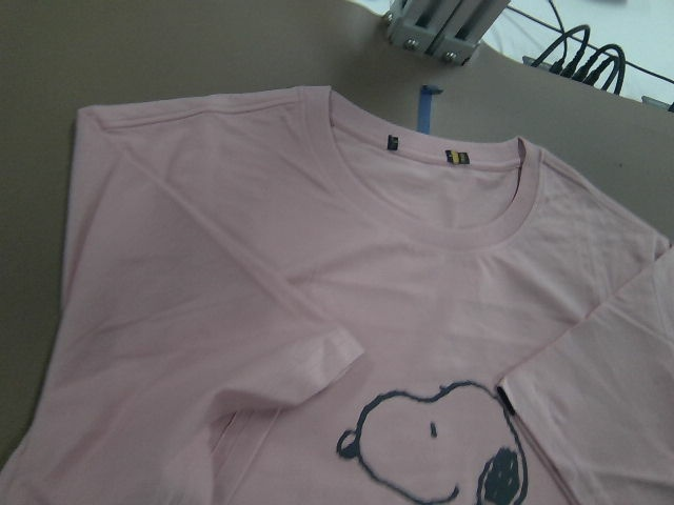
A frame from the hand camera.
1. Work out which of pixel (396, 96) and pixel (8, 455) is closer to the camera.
Pixel (8, 455)
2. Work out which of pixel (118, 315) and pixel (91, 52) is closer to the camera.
Pixel (118, 315)
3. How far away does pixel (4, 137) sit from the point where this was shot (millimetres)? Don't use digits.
Two hundred sixty-five millimetres
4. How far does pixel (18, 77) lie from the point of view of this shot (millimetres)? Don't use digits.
Two hundred seventy-seven millimetres
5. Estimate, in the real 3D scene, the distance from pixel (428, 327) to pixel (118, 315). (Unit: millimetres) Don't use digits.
One hundred eighty millimetres
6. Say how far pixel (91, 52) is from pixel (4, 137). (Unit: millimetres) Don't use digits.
Seventy-four millimetres
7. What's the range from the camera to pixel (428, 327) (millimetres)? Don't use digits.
Three hundred nine millimetres
